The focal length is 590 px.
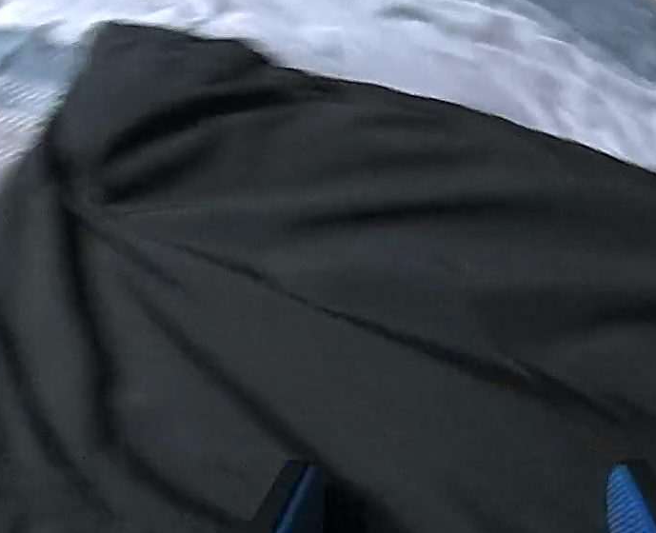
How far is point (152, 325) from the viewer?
18.0 centimetres

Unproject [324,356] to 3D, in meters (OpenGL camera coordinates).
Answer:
(-0.001, -0.025, -0.165)

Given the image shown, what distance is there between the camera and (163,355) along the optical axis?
0.172 m

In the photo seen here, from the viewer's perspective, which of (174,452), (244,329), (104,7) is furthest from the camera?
(104,7)

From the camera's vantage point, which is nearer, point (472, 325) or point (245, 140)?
point (472, 325)

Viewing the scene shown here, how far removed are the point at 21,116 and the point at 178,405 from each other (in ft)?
0.907

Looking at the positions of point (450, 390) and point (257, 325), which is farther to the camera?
point (257, 325)

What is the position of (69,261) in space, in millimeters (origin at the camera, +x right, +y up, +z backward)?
(-93, 3, -195)

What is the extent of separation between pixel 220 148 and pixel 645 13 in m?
0.780

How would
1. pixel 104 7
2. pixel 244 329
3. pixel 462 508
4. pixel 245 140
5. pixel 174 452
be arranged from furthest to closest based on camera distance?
1. pixel 104 7
2. pixel 245 140
3. pixel 244 329
4. pixel 174 452
5. pixel 462 508

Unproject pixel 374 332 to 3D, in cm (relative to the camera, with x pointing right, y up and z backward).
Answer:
(1.3, -1.9, -16.9)

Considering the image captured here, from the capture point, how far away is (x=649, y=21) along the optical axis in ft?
2.317

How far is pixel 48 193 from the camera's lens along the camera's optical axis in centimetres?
21.4

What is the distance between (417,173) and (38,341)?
5.27 inches

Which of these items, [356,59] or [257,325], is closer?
[257,325]

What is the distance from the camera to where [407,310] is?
168 mm

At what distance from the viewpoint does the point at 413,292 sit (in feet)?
0.554

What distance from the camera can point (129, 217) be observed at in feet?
0.694

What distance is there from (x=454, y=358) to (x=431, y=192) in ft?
0.177

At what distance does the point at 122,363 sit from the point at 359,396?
2.93 inches

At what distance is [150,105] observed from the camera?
0.216 metres

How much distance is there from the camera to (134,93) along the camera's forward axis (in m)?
0.218
